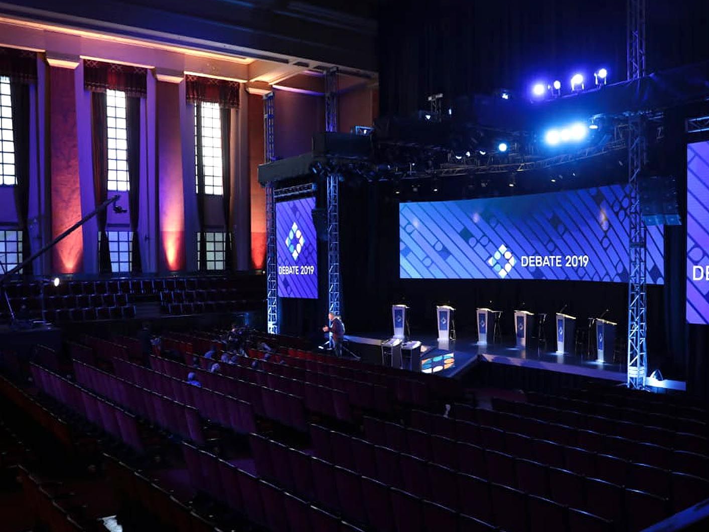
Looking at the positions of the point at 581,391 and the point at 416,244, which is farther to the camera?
the point at 416,244

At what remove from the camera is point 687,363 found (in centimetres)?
897

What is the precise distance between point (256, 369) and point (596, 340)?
22.9 feet

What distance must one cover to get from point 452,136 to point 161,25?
27.6 feet

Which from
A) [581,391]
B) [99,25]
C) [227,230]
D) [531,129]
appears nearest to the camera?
[581,391]

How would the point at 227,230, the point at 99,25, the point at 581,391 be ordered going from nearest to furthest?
the point at 581,391
the point at 99,25
the point at 227,230

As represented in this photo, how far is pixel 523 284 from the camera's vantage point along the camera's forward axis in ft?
48.6

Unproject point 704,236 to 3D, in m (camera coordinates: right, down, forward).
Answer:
(4.63, -0.40, 8.65)

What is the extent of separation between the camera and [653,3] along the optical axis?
10893mm

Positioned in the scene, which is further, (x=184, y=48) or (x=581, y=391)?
(x=184, y=48)

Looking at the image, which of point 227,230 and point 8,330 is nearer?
point 8,330

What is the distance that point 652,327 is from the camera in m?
11.7

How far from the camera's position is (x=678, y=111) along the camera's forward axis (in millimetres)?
8931

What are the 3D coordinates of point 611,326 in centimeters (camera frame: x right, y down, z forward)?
(454, 108, 1154)

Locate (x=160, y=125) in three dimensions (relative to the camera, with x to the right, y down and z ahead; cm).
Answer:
(-553, -400, 1845)

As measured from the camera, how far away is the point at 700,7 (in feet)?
33.5

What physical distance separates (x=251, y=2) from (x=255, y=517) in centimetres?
1477

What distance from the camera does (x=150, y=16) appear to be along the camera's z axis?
1541cm

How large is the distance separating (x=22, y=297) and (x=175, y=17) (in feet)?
25.0

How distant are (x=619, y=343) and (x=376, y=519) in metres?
9.87

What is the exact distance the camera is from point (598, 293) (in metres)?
13.4

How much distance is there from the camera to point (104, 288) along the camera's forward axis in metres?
16.7

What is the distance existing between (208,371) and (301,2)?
11.3 metres
